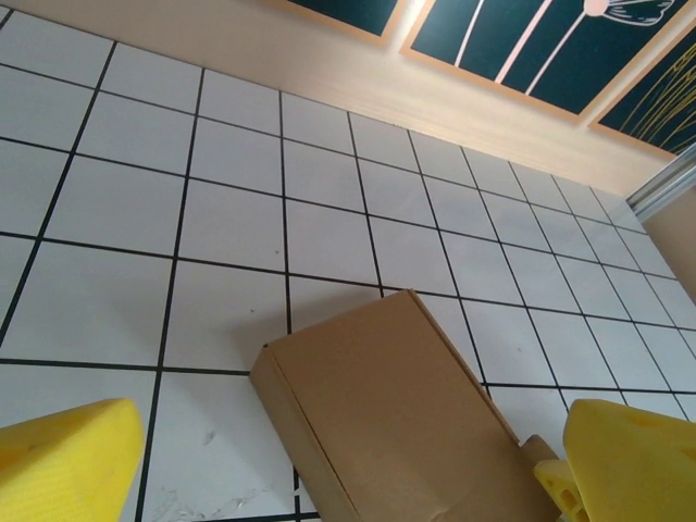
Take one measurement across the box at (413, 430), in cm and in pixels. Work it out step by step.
Actual size ≈ 15.5 cm
Edge pixels: (306, 486), (485, 394)
Size in pixels = √((485 − 306)² + (486 − 394)²) = 201 px
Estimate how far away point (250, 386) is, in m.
0.330
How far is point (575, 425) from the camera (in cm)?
9.0
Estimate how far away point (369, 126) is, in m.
0.614
